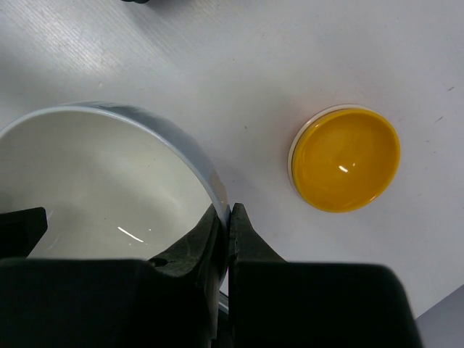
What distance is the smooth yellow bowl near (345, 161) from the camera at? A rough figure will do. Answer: ~0.33 m.
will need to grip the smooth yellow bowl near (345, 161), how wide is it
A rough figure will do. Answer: ~0.11 m.
